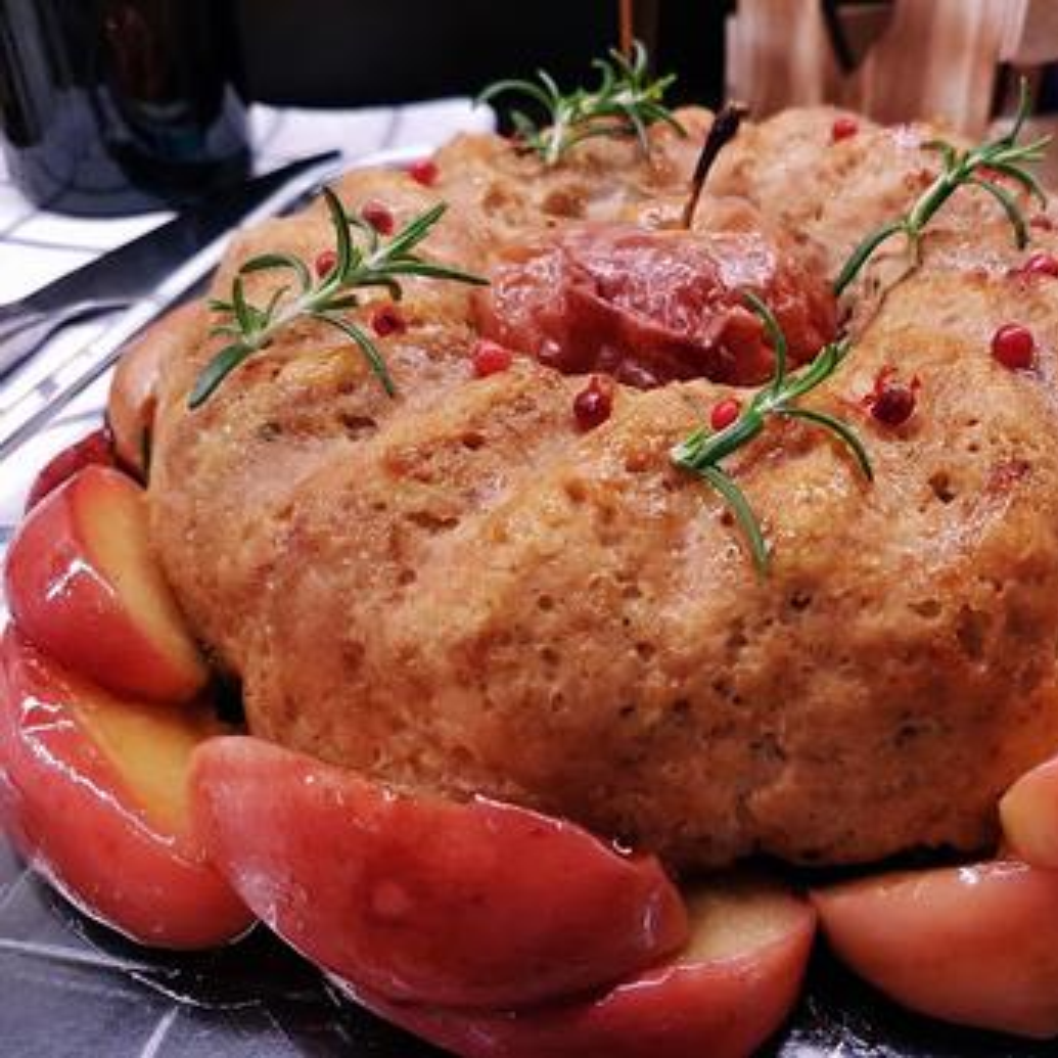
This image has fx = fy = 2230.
The width across the rosemary sprig at pixel (323, 292) works out to 43 mm.
The width across the red apple slice at pixel (427, 881) works out to 34 mm.
The estimated length of the rosemary sprig at pixel (323, 292) is 63 mm.
In this photo, of the rosemary sprig at pixel (323, 292) and the red apple slice at pixel (427, 881), the one closer to the camera is the red apple slice.
From one end to the other, the red apple slice at pixel (427, 881) is roughly 84 mm.
The bundt-shaped meat loaf is at a depth of 402 mm.
The actual distance between the red apple slice at pixel (427, 881) and the bundt-shaped meat loaf at pixel (639, 562) is close to 68 mm.
